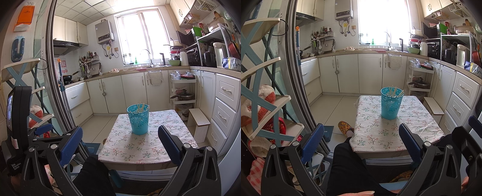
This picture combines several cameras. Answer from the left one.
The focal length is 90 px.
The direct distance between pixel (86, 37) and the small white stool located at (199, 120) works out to two hundred sixty-nine centimetres.
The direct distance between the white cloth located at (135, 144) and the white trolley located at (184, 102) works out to ninety-five centimetres.
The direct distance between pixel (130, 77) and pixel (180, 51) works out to ninety-four centimetres.
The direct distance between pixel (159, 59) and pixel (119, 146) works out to one hundred eighty centimetres.
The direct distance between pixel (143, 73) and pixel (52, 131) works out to one hundred thirty-two centimetres.
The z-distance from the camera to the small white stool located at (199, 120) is sixty-seven centimetres.
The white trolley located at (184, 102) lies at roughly one hundred centimetres from the camera.
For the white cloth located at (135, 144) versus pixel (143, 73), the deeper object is pixel (143, 73).
